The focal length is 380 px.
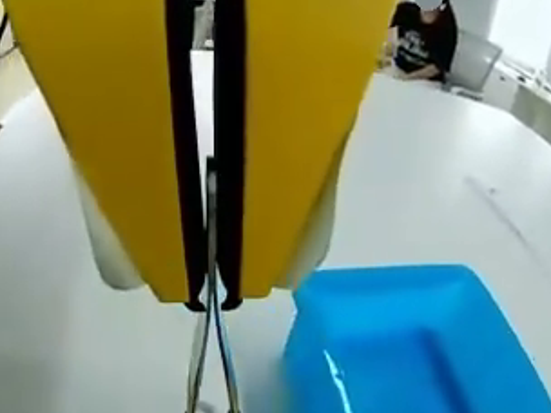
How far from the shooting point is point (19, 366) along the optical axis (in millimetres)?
152

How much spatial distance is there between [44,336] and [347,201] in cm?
26.6

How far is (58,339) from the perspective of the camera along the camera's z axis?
17.3cm

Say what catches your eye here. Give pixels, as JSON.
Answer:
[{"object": "tweezers", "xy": [229, 363]}]

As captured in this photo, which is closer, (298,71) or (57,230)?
(298,71)

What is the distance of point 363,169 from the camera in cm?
40.6

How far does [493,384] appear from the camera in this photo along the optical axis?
0.573ft

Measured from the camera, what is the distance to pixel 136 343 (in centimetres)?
18.4

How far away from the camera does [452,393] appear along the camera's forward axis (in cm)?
19.2

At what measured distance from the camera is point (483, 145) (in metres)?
0.61

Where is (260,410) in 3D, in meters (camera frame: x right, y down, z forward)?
(-0.005, 0.099, 0.168)

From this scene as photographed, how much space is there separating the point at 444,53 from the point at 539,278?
2.00 m

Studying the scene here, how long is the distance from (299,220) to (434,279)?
190 mm

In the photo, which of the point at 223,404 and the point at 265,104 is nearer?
the point at 265,104

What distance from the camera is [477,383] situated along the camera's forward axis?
0.608 ft

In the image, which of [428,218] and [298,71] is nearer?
[298,71]

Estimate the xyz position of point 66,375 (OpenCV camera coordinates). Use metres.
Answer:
(-0.103, 0.084, 0.157)

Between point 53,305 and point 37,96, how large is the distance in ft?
1.25
